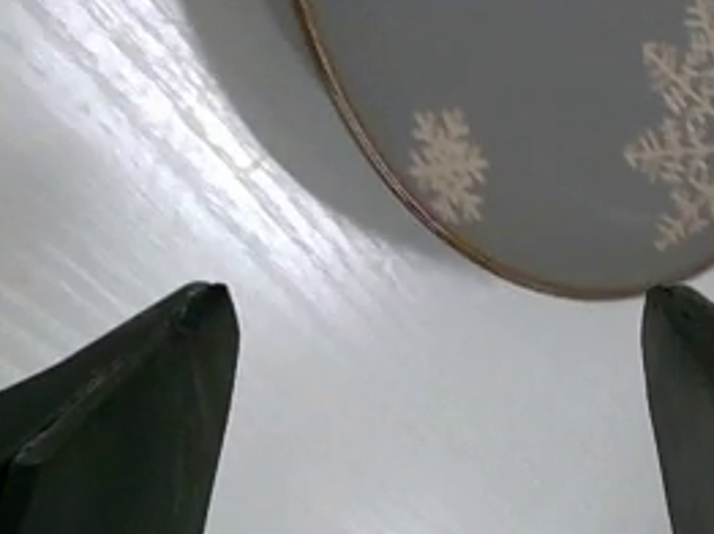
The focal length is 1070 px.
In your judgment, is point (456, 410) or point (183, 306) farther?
point (456, 410)

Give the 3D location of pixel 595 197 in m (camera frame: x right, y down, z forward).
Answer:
(0.056, -0.016, 0.247)

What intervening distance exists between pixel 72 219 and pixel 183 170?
0.022m

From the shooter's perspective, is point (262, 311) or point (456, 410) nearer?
point (262, 311)

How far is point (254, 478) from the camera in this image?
224mm

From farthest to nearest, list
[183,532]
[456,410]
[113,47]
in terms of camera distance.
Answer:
1. [456,410]
2. [113,47]
3. [183,532]

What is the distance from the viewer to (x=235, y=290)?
211 mm

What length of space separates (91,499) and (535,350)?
0.178 metres

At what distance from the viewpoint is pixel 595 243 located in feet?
0.810

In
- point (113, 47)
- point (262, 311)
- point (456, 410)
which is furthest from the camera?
point (456, 410)

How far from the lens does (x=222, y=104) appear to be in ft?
0.656

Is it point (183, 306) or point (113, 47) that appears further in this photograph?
point (113, 47)

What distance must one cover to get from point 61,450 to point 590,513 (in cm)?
22.2

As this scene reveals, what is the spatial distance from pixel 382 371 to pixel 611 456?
0.088m

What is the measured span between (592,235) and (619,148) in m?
0.023

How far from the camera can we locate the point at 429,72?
210mm

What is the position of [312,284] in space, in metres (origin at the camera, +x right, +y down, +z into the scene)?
(-0.009, 0.003, 0.221)

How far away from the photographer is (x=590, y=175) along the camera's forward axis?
0.245 meters

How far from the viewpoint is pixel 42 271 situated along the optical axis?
0.618 feet

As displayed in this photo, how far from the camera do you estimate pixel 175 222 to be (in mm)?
201

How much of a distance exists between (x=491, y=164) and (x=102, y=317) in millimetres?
84

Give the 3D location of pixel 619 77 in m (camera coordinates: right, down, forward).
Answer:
(0.063, -0.045, 0.247)

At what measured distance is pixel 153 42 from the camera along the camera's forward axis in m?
0.190
